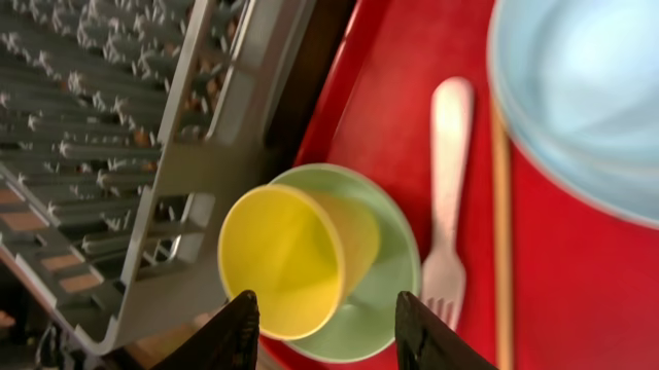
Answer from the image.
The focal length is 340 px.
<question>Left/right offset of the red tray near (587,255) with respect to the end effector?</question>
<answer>0.141 m to the right</answer>
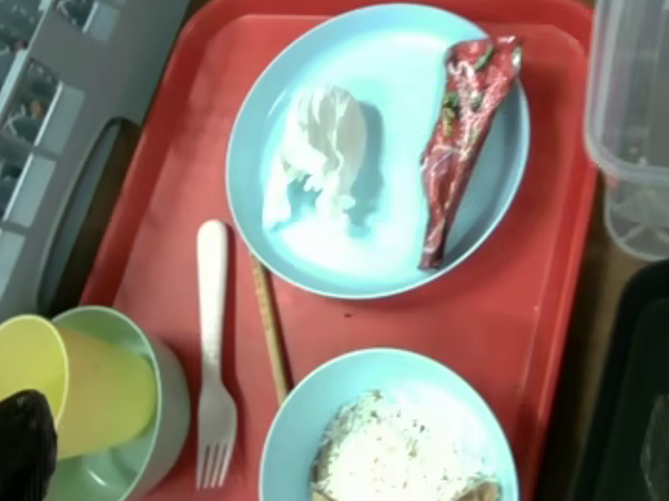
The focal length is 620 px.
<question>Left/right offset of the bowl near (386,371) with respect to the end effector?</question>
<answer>0.017 m to the right</answer>
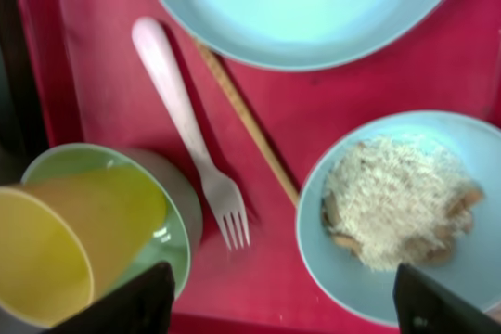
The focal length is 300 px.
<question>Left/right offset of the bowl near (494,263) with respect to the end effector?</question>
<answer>0.119 m to the right</answer>
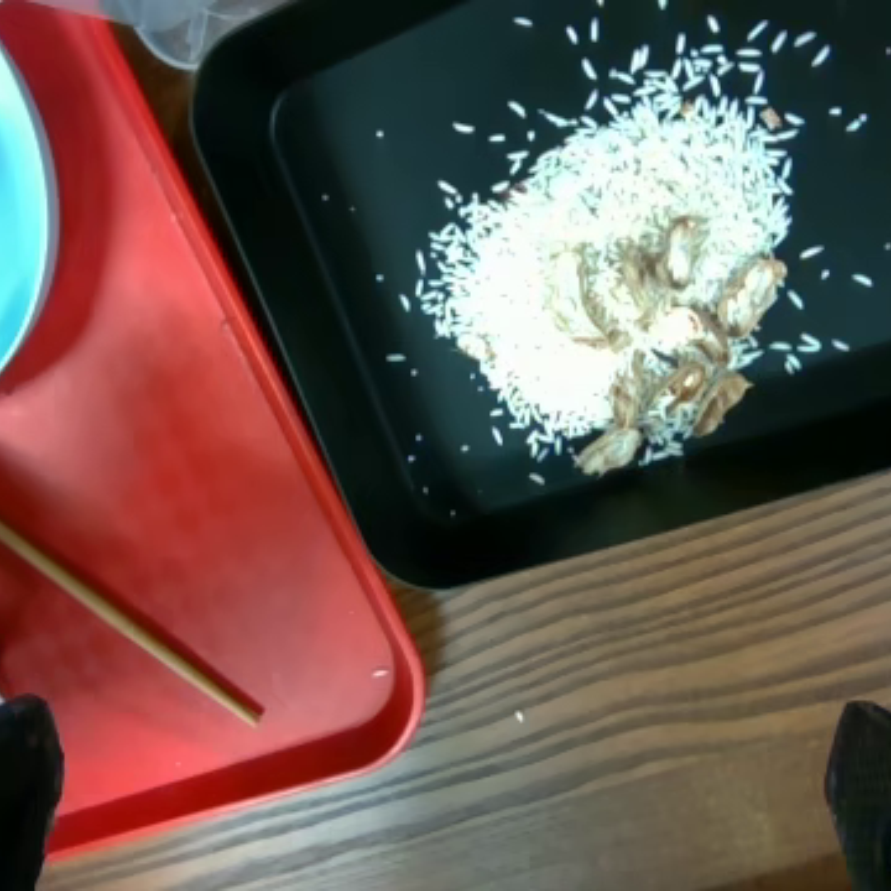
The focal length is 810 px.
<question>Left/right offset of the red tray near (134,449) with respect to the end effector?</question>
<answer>0.125 m to the left</answer>
